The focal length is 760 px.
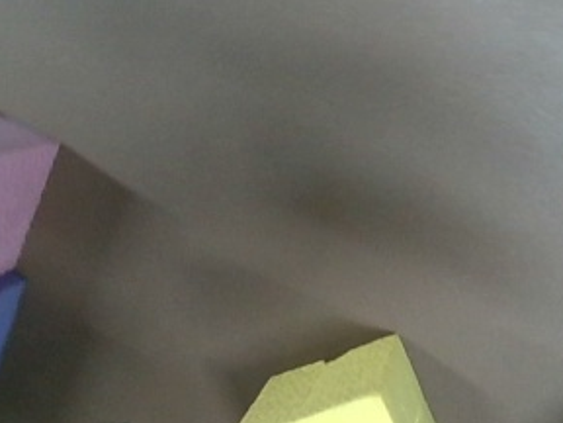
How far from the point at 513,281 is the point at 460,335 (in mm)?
31

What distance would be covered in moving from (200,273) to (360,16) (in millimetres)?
124

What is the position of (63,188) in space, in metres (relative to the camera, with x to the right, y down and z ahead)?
(-0.089, -0.010, 0.335)

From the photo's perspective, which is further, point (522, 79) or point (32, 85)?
point (32, 85)

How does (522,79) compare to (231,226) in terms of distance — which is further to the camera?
(231,226)

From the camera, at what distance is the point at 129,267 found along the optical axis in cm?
33.3

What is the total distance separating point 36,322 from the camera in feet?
1.14

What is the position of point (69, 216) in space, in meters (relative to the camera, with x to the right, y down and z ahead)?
(-0.087, 0.001, 0.336)

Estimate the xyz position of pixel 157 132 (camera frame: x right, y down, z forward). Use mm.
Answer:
(-49, -33, 319)

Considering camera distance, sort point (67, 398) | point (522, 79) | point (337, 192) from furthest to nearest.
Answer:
point (67, 398) → point (337, 192) → point (522, 79)

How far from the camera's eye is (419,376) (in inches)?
12.27

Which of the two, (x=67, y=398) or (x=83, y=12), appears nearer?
(x=83, y=12)

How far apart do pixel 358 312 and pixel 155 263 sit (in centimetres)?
8.7

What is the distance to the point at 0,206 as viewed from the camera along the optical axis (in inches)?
12.23

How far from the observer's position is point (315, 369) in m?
0.31

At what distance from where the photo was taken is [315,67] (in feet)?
0.98

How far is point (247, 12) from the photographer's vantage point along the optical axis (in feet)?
0.99

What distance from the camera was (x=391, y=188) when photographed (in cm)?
30.0

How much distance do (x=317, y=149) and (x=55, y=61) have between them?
114 mm

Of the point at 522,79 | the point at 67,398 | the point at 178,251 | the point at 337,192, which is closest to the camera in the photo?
the point at 522,79

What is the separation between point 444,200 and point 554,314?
63 millimetres

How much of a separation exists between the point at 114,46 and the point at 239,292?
0.11m

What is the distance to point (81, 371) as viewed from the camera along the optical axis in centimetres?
34.8
